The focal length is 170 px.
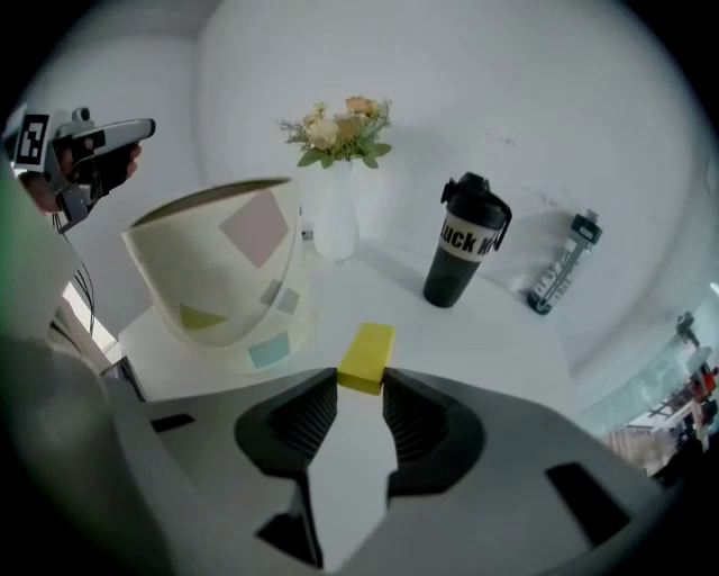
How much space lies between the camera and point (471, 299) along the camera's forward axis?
0.318 metres

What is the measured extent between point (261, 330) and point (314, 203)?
0.482m

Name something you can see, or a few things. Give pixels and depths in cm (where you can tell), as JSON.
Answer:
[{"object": "bowl", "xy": [219, 276], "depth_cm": 9.8}, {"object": "worktop", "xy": [472, 338], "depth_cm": 24.4}, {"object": "yellow block", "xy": [367, 351]}]

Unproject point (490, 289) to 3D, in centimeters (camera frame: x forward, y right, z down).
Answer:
(35.3, 31.7, 1.0)

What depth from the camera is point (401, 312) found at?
28.0 centimetres

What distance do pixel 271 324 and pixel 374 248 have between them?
348 millimetres

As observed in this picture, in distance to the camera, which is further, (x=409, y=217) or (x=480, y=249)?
(x=409, y=217)

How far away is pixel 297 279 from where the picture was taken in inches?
6.67

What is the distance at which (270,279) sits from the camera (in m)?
0.132

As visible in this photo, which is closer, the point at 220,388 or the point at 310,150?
the point at 220,388

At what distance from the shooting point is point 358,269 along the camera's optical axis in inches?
14.37

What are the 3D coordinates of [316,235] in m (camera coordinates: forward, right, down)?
(0.363, -0.097, -0.111)

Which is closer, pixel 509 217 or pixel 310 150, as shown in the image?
pixel 509 217

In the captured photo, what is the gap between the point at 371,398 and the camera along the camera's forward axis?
0.172 m

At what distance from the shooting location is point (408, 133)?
0.967 ft

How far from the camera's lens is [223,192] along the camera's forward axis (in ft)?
0.591

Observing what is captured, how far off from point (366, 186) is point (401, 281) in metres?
0.270

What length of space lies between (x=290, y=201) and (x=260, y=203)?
0.033 meters
